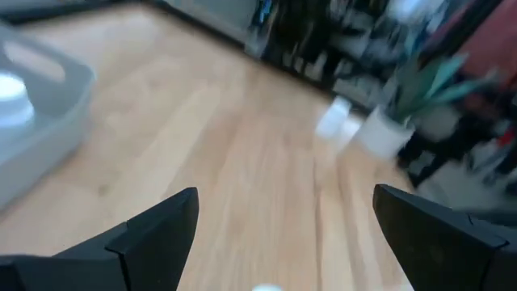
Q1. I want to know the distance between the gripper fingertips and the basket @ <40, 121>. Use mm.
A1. 301

